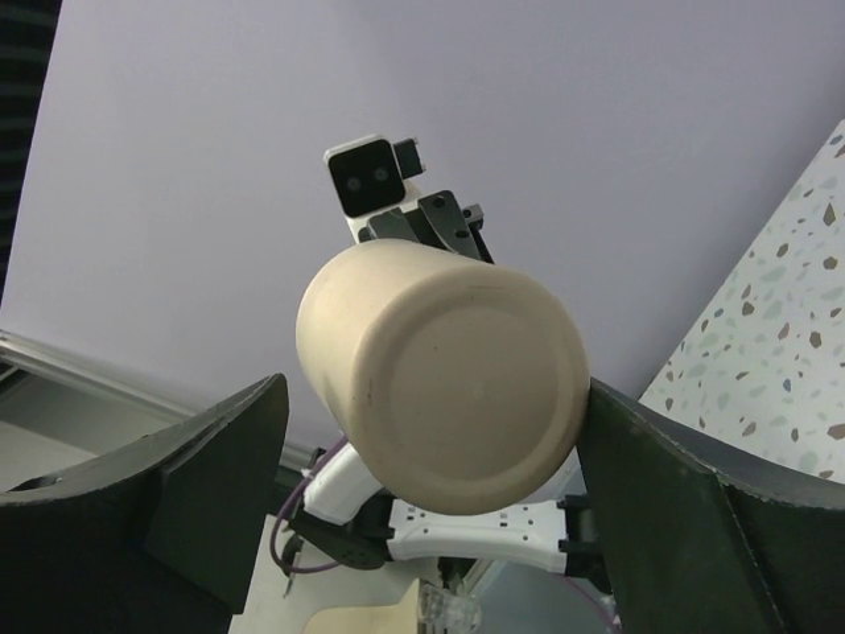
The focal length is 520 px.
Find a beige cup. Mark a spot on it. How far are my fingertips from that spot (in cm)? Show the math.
Where the fingertips would meet: pixel (428, 387), depth ≈ 14.9 cm
Beige cup: pixel (444, 359), depth ≈ 11.7 cm
Ahead = object depth - fingertip depth = 11.7 - 14.9 = -3.2 cm
Right of the fingertips ≈ 0.4 cm
Down from the fingertips ≈ -1.0 cm
Distance = sqrt(ahead^2 + right^2 + down^2) = sqrt((-3.2)^2 + 0.4^2 + (-1.0)^2) = 3.4 cm
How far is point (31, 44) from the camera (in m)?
2.182
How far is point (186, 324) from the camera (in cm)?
77.3
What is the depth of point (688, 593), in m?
0.079
